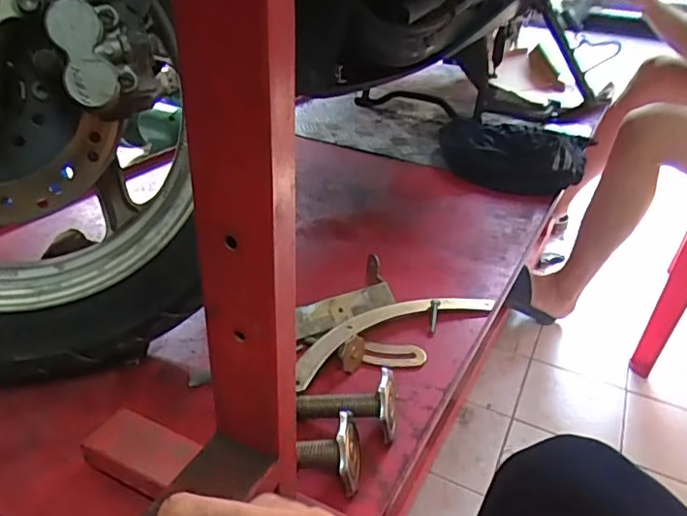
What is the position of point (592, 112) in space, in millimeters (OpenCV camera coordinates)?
(541, -317, 1232)

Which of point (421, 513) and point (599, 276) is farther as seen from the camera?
point (599, 276)

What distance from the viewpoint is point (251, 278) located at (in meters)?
0.244

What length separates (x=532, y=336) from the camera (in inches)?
56.52

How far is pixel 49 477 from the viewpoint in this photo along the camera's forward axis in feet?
1.343

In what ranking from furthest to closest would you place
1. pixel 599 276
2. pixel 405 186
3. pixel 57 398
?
1. pixel 599 276
2. pixel 405 186
3. pixel 57 398

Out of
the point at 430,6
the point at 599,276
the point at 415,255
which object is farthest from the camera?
the point at 599,276

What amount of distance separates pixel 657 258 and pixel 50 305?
1393 millimetres

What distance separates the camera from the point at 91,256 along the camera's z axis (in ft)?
1.562

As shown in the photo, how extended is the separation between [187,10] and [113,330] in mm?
337

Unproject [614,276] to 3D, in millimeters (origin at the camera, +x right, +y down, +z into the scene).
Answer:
(676, 47, 1413)

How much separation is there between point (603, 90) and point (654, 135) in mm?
256

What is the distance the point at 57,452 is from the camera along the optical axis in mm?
431

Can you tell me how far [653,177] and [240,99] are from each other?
1.218m

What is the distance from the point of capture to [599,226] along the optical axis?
4.336ft

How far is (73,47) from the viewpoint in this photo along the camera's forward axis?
356 mm

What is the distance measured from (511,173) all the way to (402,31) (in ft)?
1.227

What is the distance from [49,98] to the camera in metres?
0.403

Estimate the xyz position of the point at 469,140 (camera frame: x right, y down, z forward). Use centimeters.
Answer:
(21.7, -20.2, 97.5)

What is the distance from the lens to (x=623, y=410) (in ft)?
3.901

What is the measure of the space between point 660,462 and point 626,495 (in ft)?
2.706

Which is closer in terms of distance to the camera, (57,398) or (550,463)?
(550,463)

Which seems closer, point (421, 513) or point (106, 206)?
point (106, 206)
